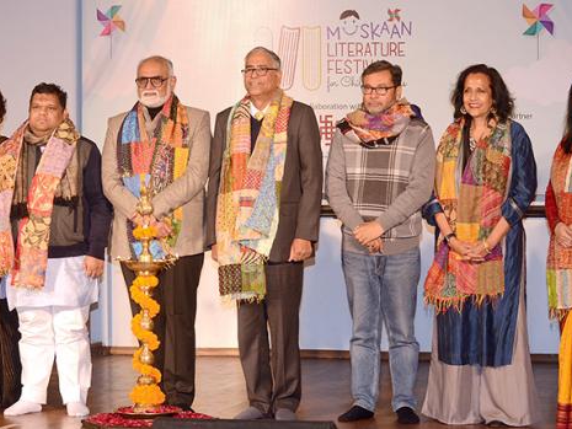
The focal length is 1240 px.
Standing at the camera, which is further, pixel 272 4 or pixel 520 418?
pixel 272 4

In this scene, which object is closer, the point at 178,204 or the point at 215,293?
the point at 178,204

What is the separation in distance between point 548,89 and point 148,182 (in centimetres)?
299

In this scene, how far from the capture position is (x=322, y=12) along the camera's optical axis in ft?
25.3

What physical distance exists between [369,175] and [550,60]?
2.47 meters

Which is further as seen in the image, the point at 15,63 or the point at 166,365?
the point at 15,63

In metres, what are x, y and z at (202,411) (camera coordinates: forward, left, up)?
(5.68, 0.38, -0.90)

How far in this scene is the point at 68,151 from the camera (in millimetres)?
5615

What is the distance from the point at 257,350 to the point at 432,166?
1.10 meters

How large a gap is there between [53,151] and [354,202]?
1.39m

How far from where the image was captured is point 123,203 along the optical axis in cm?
543

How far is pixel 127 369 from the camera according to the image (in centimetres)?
720

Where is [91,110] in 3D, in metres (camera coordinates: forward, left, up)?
(8.01, 1.26, 0.68)

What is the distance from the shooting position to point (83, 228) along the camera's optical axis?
5.61 m

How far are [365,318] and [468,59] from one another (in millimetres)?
2676

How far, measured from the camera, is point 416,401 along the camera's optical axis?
227 inches

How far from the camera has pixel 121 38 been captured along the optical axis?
7962mm

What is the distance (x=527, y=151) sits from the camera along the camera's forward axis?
534 cm

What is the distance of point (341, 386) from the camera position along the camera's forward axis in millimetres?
6493

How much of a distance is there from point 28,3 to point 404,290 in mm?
3665

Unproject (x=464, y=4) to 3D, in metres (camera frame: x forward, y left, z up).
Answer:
(7.54, -1.08, 1.28)
